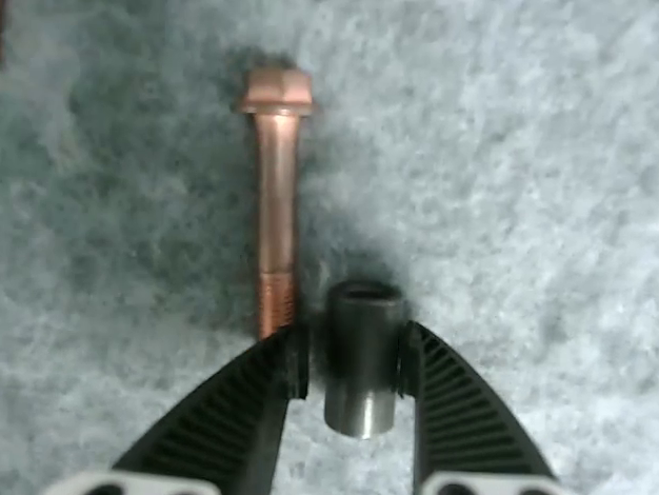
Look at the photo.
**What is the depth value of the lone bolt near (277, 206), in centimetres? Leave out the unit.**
11.0

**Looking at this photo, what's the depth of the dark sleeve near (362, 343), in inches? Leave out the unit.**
4.3

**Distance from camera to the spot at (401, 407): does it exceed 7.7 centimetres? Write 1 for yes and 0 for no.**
1

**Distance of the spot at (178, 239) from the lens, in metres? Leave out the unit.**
0.119

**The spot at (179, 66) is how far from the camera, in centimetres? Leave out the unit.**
11.2

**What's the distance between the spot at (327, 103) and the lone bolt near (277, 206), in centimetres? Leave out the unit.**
2.7

